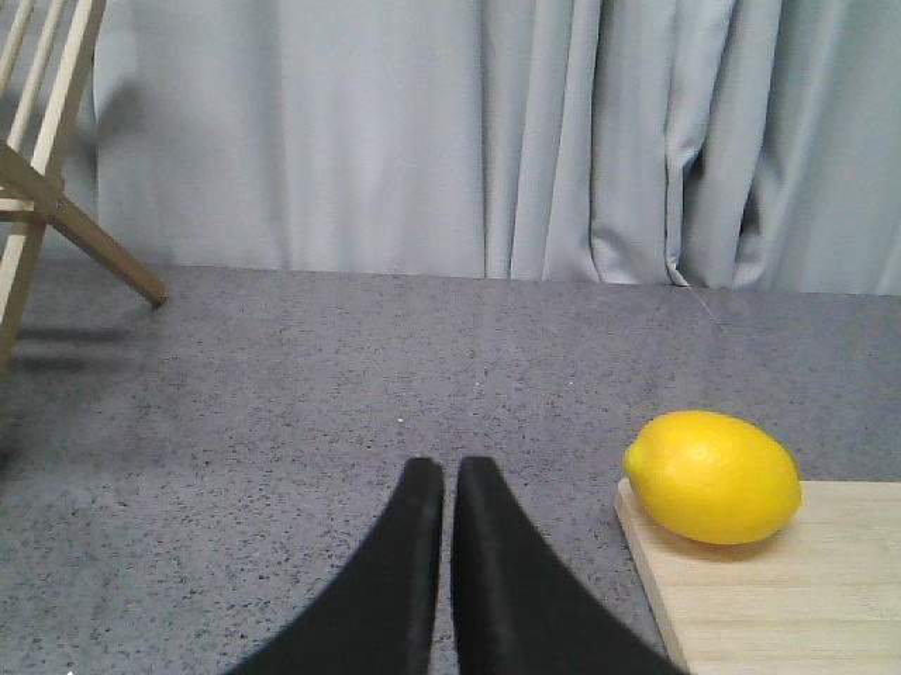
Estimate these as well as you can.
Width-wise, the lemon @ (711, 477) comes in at 8.0 cm.
